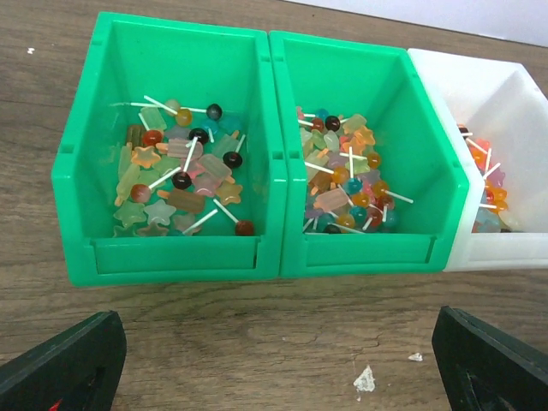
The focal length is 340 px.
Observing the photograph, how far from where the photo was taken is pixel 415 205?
10.02 inches

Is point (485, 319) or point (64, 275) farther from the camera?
point (485, 319)

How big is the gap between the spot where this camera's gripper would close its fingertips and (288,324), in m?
0.14

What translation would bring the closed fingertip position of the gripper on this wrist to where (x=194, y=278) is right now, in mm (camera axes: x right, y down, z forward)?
(-50, 8, 107)

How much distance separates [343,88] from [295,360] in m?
0.23

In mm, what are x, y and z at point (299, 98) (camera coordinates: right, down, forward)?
(20, -100, 305)

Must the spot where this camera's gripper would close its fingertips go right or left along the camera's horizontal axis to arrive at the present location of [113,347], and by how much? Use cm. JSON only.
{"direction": "left", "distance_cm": 4.5}

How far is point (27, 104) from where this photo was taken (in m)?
0.28

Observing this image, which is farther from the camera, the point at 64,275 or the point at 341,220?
the point at 341,220

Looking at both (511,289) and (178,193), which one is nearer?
(178,193)

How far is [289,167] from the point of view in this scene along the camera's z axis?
0.629 feet

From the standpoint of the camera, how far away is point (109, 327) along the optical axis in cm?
8.7

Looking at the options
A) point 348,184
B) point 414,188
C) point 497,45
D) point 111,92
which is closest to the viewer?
point 111,92

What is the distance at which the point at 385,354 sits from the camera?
0.23 m

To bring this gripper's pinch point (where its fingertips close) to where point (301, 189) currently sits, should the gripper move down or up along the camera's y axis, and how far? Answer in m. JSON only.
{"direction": "up", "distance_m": 0.045}

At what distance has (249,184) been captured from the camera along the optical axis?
10.24 inches

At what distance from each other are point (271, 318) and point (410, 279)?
11.6 centimetres

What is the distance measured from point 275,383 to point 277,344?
0.075 ft

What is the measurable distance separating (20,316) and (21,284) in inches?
0.78

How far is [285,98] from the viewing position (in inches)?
8.70

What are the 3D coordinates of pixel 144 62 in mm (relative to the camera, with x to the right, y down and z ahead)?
(-103, -113, 256)

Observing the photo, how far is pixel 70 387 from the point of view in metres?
0.07

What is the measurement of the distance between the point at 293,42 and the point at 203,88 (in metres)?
0.08

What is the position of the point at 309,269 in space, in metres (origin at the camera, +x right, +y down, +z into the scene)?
(0.020, 0.038, 0.212)

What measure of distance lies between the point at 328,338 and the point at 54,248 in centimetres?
19.3

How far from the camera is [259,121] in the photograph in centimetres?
22.2

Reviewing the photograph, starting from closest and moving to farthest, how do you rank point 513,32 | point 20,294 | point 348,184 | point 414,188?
point 20,294
point 414,188
point 348,184
point 513,32
